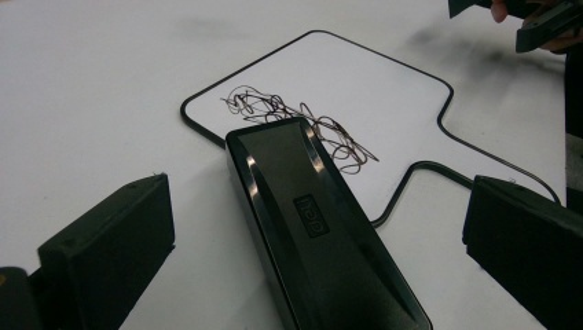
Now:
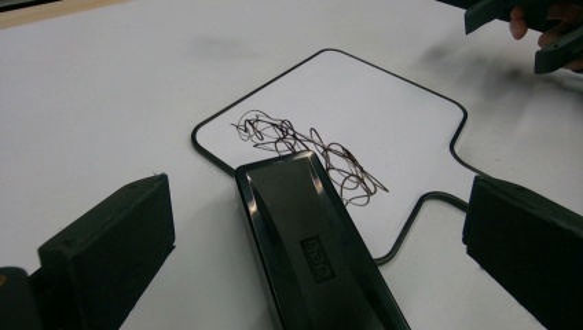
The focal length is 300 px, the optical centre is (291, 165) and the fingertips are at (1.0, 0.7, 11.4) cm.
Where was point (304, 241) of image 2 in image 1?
[297, 200]
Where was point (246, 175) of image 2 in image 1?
[238, 138]
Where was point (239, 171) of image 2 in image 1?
[230, 136]
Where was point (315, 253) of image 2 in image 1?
[308, 211]
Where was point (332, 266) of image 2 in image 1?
[326, 222]
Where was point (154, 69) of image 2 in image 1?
[140, 47]
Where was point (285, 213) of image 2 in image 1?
[277, 174]
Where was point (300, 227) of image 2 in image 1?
[293, 187]
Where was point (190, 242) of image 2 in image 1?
[184, 211]
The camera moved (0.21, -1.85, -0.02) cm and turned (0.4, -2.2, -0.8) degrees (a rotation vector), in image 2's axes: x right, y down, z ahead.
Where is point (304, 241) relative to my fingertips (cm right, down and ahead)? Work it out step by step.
In image 1: (297, 200)
Lens distortion: small
Corrected for the turn = (297, 200) rotated by (-0.4, 2.2, 0.8) degrees = (308, 202)
Parallax in y = 202 − 241 = -39 px
Pixels from centre = 202 − 165 = 37 px
Depth = (focal length × move down − pixels from centre × move ahead) / parallax = (300 × (-1.85) − 37 × (-0.02)) / (-39) = (-555 − (-0.74)) / (-39) = -554.26 / (-39) = 14.2 cm
Right of the camera = (x − centre x) × depth / focal length = (304 − 291) × 14.2 / 300 = 0.6 cm
Down from the camera = (y − centre y) × depth / focal length = (241 − 165) × 14.2 / 300 = 3.6 cm
Offset = (right, down, depth) − fingertips = (0.6, 3.6, 14.2) − (1.0, 0.7, 11.4) = (-0.4, 2.9, 2.8) cm
Between the fingers? no
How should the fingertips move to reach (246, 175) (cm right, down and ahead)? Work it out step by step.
In image 1: (238, 138)
Lens distortion: small
Corrected for the turn = (238, 138) rotated by (-0.4, 2.2, 0.8) degrees = (250, 140)
Parallax in y = 140 − 175 = -35 px
Pixels from centre = 140 − 165 = -25 px
Depth = (focal length × move down − pixels from centre × move ahead) / parallax = (300 × (-1.85) − (-25) × (-0.02)) / (-35) = (-555 − 0.5) / (-35) = -555.5 / (-35) = 15.9 cm
Right of the camera = (x − centre x) × depth / focal length = (246 − 291) × 15.9 / 300 = -2.4 cm
Down from the camera = (y − centre y) × depth / focal length = (175 − 165) × 15.9 / 300 = 0.5 cm
Offset = (right, down, depth) − fingertips = (-2.4, 0.5, 15.9) − (1.0, 0.7, 11.4) = (-3.4, -0.2, 4.5) cm
Between the fingers? no
